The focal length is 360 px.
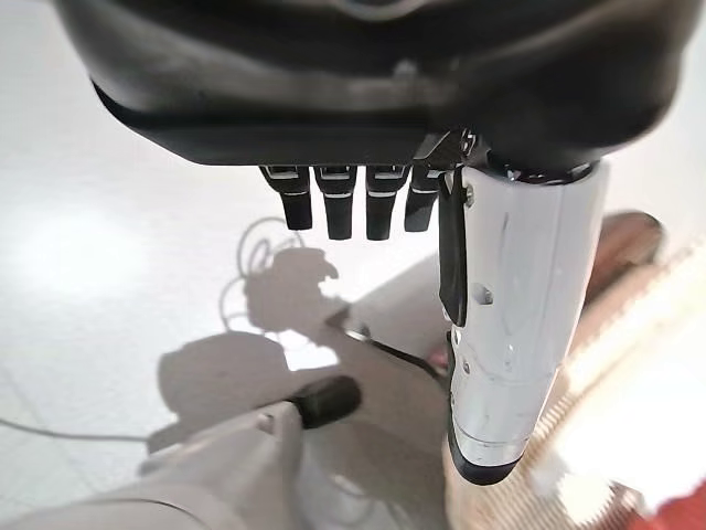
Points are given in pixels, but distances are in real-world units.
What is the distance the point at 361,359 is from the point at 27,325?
0.497 meters

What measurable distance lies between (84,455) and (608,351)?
65.7 centimetres

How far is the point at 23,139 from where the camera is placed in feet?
1.804

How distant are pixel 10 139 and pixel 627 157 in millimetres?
1157

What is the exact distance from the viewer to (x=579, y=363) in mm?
266

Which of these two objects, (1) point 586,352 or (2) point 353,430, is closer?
(1) point 586,352

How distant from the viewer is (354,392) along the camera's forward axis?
1.967 feet

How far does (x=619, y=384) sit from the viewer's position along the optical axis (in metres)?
0.285

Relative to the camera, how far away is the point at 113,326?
537 mm

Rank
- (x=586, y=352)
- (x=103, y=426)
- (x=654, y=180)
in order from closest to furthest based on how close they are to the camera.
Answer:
(x=586, y=352) → (x=103, y=426) → (x=654, y=180)

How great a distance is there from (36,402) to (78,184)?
323 mm

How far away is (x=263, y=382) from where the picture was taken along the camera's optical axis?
22.59 inches

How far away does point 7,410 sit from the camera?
0.488 m

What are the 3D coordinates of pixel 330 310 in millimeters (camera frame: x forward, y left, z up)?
(616, 56, -89)

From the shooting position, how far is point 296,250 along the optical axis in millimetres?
620

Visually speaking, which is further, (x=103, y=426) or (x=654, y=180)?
(x=654, y=180)

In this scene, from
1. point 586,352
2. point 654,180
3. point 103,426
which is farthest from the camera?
point 654,180

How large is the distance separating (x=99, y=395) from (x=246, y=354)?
208mm

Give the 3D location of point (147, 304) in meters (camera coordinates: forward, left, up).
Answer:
(0.553, 0.333, -0.069)

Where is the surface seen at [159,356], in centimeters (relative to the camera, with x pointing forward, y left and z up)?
(54.5, 31.0, -14.7)

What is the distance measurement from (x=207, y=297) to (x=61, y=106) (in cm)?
38.7

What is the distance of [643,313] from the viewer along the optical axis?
0.276m

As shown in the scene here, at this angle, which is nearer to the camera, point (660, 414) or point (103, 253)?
point (660, 414)
